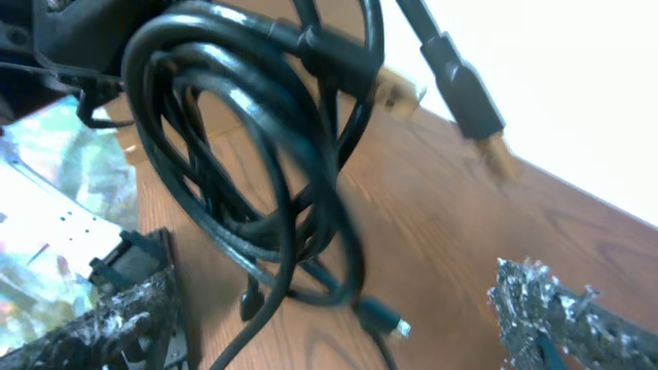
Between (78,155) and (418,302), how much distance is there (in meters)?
0.919

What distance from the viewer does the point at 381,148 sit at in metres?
0.830

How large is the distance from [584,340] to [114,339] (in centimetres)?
9.7

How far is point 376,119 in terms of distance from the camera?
94.7cm

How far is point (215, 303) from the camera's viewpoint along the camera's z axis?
541mm

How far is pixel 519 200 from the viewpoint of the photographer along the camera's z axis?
628 millimetres

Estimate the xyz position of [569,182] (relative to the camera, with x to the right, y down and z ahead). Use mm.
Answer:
(476, -2, 647)

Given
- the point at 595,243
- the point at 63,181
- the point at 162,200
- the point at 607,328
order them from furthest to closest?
the point at 63,181, the point at 162,200, the point at 595,243, the point at 607,328

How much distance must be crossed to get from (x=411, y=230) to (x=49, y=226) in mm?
529

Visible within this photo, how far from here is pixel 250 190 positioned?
2.510 ft

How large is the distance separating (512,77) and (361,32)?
513 mm

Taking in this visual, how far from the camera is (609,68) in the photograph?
0.522 metres

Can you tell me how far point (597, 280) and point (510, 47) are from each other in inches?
17.75

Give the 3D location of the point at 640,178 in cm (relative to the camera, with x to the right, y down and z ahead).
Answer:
(51.1, -0.8, 53.8)

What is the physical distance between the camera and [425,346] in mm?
444

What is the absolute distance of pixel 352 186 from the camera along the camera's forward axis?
72.9cm

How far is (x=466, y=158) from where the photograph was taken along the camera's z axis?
75.0cm

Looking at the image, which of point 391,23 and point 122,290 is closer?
point 122,290

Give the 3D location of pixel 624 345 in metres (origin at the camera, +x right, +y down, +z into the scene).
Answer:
(0.055, 0.030, 0.061)

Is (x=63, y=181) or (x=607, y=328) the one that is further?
(x=63, y=181)

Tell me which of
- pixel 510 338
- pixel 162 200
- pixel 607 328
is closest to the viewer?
pixel 607 328

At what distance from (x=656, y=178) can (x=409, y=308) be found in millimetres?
440

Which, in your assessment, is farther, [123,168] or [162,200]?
[123,168]
